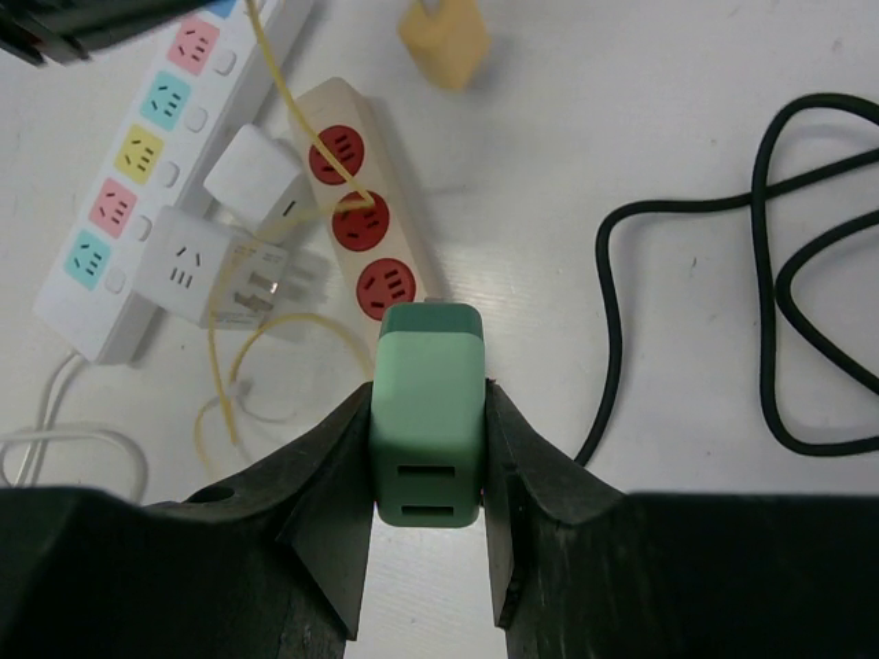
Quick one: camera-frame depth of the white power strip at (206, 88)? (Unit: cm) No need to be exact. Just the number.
36
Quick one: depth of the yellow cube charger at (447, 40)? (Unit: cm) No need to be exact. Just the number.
28
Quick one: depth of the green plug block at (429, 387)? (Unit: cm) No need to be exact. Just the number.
12
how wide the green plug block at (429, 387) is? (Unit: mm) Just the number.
25
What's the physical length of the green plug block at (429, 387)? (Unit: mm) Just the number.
54
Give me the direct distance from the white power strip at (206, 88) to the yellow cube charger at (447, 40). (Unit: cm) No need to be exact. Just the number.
18
